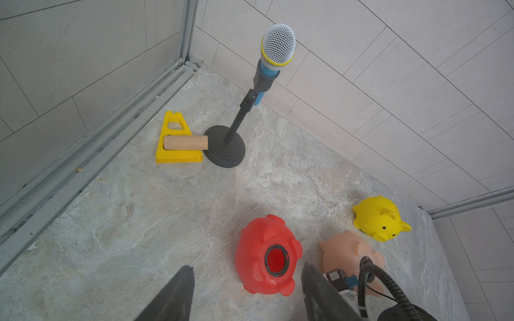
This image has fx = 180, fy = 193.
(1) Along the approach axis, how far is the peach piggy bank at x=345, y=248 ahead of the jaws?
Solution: 195 millimetres
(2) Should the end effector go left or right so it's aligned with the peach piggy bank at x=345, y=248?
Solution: right
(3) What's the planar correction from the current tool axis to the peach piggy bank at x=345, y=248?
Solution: 197 millimetres to the right / 212 millimetres down
